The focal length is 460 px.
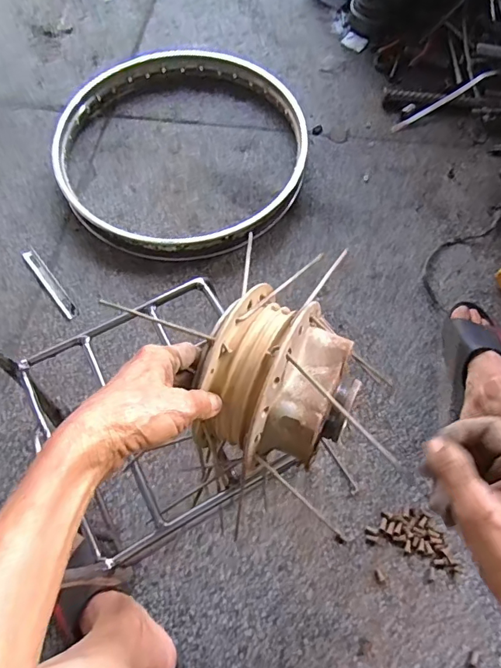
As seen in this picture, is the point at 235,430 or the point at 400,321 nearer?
the point at 235,430

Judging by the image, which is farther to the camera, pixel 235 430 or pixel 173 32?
pixel 173 32

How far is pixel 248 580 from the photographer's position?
61.5 centimetres

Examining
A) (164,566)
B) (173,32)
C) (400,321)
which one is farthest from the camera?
(173,32)

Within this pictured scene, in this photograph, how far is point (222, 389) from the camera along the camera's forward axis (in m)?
0.367

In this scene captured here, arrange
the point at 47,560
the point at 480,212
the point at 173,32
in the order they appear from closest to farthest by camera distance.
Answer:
the point at 47,560 → the point at 480,212 → the point at 173,32

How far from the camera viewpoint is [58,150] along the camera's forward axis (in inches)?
34.09

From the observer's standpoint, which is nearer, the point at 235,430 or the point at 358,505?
the point at 235,430

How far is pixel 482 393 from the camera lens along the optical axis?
1.980 ft

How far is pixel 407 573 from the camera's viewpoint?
61.0 centimetres

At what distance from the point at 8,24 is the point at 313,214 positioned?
89.8 cm

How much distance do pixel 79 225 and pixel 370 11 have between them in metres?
0.818

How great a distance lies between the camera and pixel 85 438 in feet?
0.835

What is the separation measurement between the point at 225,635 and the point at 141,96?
102.2 cm

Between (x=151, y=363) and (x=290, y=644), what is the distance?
0.480 m

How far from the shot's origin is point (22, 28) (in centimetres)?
110.1

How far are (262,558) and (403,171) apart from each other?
731 mm

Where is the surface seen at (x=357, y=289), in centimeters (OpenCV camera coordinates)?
(18.4, -7.6, 79.3)

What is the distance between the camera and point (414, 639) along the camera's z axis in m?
0.588

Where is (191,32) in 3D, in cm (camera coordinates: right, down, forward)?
(-13.7, -70.4, 108.2)

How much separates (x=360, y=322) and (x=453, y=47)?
2.261 feet

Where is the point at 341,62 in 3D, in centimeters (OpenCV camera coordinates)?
(20.4, -60.8, 103.7)

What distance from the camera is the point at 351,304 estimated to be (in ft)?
2.565
